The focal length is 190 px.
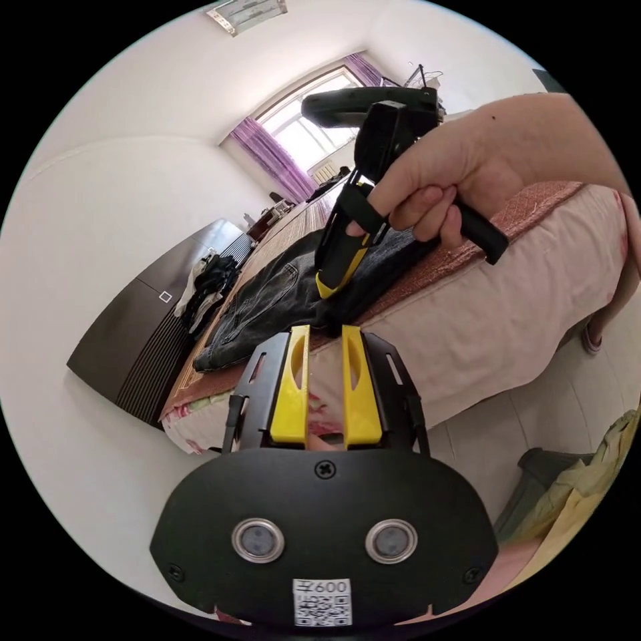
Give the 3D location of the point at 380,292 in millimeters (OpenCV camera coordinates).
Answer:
(87, -51, 278)

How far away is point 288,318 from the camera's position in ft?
1.27

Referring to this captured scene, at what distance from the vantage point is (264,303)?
1.665 feet

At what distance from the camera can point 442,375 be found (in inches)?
9.35

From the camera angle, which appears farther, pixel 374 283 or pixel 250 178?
pixel 250 178

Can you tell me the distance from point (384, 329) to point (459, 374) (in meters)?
0.14

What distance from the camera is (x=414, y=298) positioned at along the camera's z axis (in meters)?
0.25

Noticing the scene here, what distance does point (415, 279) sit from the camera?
0.25m

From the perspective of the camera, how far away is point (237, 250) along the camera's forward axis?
2.66 meters

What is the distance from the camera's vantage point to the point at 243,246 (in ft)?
9.30

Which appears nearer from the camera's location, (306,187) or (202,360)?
(202,360)

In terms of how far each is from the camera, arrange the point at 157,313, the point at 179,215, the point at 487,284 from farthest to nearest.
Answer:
the point at 179,215
the point at 157,313
the point at 487,284

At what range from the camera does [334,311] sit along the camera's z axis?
1.006ft

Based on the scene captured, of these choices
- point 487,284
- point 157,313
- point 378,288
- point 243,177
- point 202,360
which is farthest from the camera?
point 243,177

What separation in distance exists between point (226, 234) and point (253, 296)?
9.165 ft

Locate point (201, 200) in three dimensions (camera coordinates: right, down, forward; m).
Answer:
(-2.165, -2.237, 2.511)

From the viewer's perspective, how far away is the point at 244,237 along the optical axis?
2980 millimetres

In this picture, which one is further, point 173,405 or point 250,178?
point 250,178

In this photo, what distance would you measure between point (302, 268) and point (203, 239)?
2640mm

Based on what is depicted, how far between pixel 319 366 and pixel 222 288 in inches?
49.73

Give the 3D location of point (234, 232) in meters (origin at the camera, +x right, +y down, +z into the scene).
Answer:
(-1.550, -1.635, 2.839)

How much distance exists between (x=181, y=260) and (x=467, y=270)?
2536 mm

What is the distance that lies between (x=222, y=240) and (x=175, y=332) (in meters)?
1.79
